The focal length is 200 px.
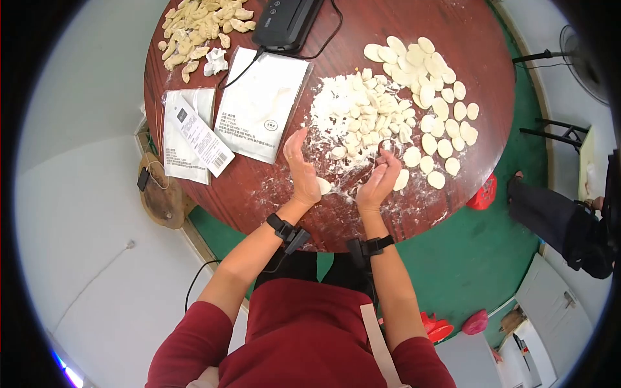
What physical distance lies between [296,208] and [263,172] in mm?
138

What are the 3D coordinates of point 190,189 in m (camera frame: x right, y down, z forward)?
(-0.392, -0.030, 0.511)

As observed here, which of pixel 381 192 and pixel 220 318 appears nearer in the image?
pixel 220 318

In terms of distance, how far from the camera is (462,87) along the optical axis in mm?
350

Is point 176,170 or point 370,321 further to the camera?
point 176,170

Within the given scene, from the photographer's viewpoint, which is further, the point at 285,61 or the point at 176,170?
the point at 176,170

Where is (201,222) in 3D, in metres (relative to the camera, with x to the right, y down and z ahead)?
(-0.998, 0.193, 1.455)

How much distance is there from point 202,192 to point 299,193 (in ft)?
1.058

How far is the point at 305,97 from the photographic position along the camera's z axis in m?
0.397

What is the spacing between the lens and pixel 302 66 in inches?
13.98

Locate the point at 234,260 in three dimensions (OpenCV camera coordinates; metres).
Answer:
(-0.159, 0.113, 0.332)

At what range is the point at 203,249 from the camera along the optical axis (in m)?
1.439

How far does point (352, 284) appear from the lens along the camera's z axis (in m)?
0.633

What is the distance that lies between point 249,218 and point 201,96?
0.355 m

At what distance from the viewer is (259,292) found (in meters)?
0.489

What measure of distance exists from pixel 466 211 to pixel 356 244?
1.275 m

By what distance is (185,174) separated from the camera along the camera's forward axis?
46.7cm

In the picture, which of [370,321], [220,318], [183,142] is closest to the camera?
[220,318]

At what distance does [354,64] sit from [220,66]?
1.037ft

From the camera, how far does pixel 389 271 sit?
0.362 m

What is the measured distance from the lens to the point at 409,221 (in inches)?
19.72

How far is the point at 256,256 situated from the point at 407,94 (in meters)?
0.478

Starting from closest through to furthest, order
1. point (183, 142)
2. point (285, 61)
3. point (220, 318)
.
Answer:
1. point (220, 318)
2. point (285, 61)
3. point (183, 142)
